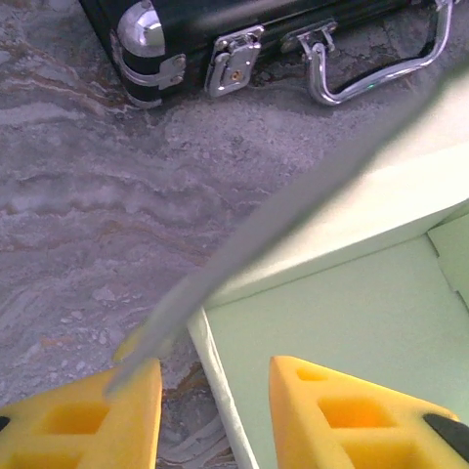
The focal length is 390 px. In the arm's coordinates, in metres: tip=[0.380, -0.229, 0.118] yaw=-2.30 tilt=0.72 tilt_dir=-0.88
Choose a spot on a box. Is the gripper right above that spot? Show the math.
Box: pixel (391, 292)
Where the gripper would land: (186, 359)
Offset right in the image ≈ 0.114 m
Offset up in the image ≈ 0.035 m
Image right, in the arm's axes = (cos(yaw), sin(yaw)) = (cos(-2.30), sin(-2.30)) = (-0.666, -0.746)
Image up, in the arm's axes = (-sin(yaw), cos(yaw)) = (0.746, -0.666)
Move = offset right * image right + offset up * image up = 0.114 * (-0.666, -0.746) + 0.035 * (0.746, -0.666) = (-0.050, -0.108) m
Target = tip + move = (0.380, -0.229) + (-0.050, -0.108) = (0.330, -0.337) m
Distance to move = sqrt((-0.050)^2 + (-0.108)^2) = 0.119 m
Lined up (within 0.02 m)? 0.119 >= 0.02, so no
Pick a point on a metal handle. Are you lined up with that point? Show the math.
Metal handle: pixel (384, 75)
Where the gripper would land: (186, 359)
Offset right in the image ≈ 0.118 m
Offset up in the image ≈ 0.164 m
Image right, in the arm's axes = (cos(yaw), sin(yaw)) = (cos(-2.30), sin(-2.30)) = (-0.666, -0.746)
Image up, in the arm's axes = (-sin(yaw), cos(yaw)) = (0.746, -0.666)
Move = offset right * image right + offset up * image up = 0.118 * (-0.666, -0.746) + 0.164 * (0.746, -0.666) = (0.044, -0.197) m
Target = tip + move = (0.380, -0.229) + (0.044, -0.197) = (0.424, -0.426) m
Distance to move = sqrt(0.044^2 + (-0.197)^2) = 0.202 m
Lined up (within 0.02 m)? 0.202 >= 0.02, so no
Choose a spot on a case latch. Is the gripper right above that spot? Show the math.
Case latch: pixel (236, 51)
Where the gripper would land: (186, 359)
Offset right in the image ≈ 0.018 m
Offset up in the image ≈ 0.138 m
Image right, in the arm's axes = (cos(yaw), sin(yaw)) = (cos(-2.30), sin(-2.30)) = (-0.666, -0.746)
Image up, in the arm's axes = (-sin(yaw), cos(yaw)) = (0.746, -0.666)
Move = offset right * image right + offset up * image up = 0.018 * (-0.666, -0.746) + 0.138 * (0.746, -0.666) = (0.091, -0.105) m
Target = tip + move = (0.380, -0.229) + (0.091, -0.105) = (0.471, -0.334) m
Distance to move = sqrt(0.091^2 + (-0.105)^2) = 0.139 m
Lined up (within 0.02 m)? 0.139 >= 0.02, so no
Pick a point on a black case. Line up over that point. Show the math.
Black case: pixel (167, 48)
Where the gripper would land: (186, 359)
Offset right in the image ≈ -0.014 m
Offset up in the image ≈ 0.130 m
Image right, in the arm's axes = (cos(yaw), sin(yaw)) = (cos(-2.30), sin(-2.30)) = (-0.666, -0.746)
Image up, in the arm's axes = (-sin(yaw), cos(yaw)) = (0.746, -0.666)
Move = offset right * image right + offset up * image up = -0.014 * (-0.666, -0.746) + 0.130 * (0.746, -0.666) = (0.106, -0.076) m
Target = tip + move = (0.380, -0.229) + (0.106, -0.076) = (0.486, -0.305) m
Distance to move = sqrt(0.106^2 + (-0.076)^2) = 0.130 m
Lined up before the move (within 0.02 m)? 0.130 >= 0.02, so no
